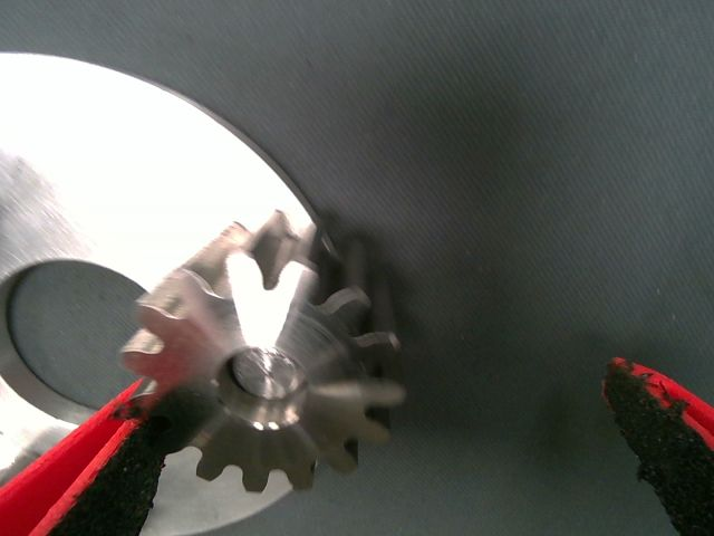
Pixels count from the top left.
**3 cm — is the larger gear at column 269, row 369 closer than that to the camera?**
No.

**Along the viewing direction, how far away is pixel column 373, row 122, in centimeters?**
Approx. 9.8 cm.

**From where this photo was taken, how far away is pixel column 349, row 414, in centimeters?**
Approx. 7.7 cm.

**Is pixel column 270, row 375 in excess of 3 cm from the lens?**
Yes.

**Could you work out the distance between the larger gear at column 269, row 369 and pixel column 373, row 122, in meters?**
Approx. 0.058 m.

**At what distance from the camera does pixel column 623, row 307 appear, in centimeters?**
Approx. 11.8 cm.

